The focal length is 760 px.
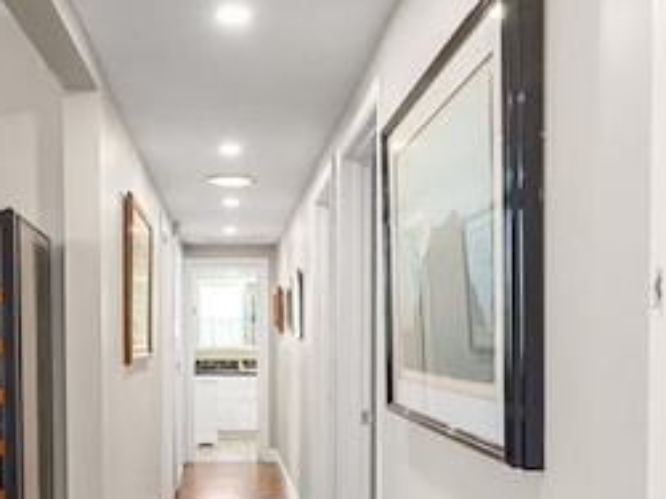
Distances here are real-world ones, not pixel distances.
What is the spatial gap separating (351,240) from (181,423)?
3995 mm

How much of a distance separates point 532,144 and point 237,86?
2058 millimetres

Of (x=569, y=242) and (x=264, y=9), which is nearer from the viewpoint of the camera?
(x=569, y=242)

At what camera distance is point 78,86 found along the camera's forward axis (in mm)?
2820

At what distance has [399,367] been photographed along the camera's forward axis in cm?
219

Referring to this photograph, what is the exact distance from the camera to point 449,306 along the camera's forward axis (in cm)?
171

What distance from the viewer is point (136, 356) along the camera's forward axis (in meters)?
3.51

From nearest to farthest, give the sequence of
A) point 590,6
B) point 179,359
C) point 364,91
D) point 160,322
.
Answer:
point 590,6 < point 364,91 < point 160,322 < point 179,359

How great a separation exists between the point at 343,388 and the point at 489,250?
228 centimetres

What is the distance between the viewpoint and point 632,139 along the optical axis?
1065 mm

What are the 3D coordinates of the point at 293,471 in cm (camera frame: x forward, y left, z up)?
(575, 32, -173)

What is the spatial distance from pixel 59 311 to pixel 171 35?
110 cm

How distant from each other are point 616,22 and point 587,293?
37 cm

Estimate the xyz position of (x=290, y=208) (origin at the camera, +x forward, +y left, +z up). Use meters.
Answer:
(5.95, 0.35, 0.29)

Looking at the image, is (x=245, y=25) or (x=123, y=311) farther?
(x=123, y=311)

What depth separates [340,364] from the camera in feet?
11.9

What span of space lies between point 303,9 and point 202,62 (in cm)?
56

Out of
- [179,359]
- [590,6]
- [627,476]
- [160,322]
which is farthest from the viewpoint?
[179,359]

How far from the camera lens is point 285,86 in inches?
128

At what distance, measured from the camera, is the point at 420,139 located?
1.95 m

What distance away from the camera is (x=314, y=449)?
438cm

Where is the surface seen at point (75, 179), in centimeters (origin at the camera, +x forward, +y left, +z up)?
(284, 98, 26)
